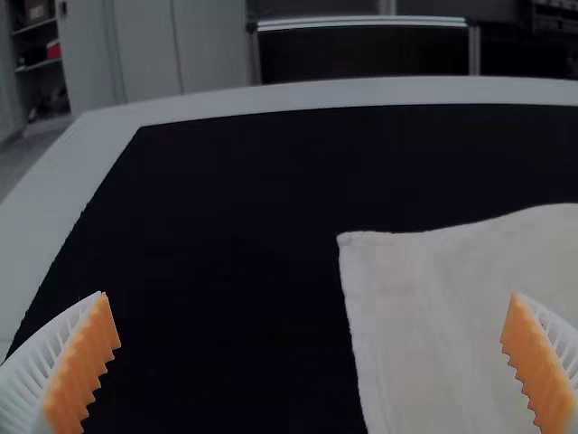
Of the surface at (306, 236) and the surface at (256, 316), which sits deeper in the scene? Answer in JSON.
=> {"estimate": "surface at (306, 236)"}
Looking at this photo, is the surface at (344, 28) or the surface at (215, 42) farther from where the picture was taken? Answer in JSON.
=> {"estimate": "surface at (215, 42)"}
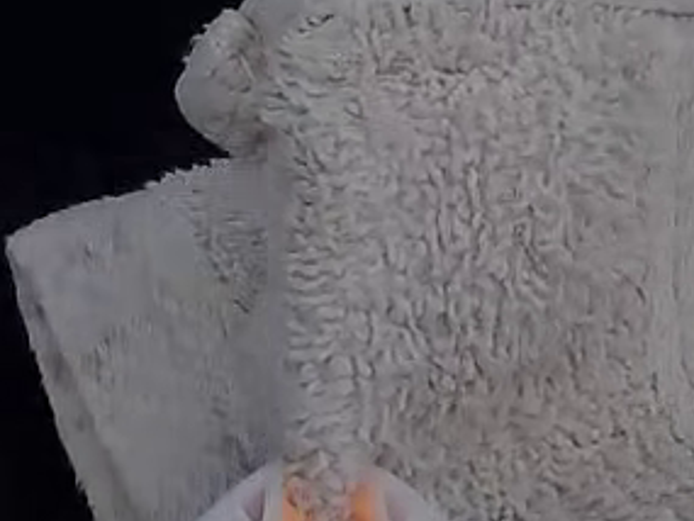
Looking at this photo, is the surface at (327, 305) or the surface at (76, 497) farther from where the picture was taken? Answer in JSON.
=> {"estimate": "surface at (76, 497)"}
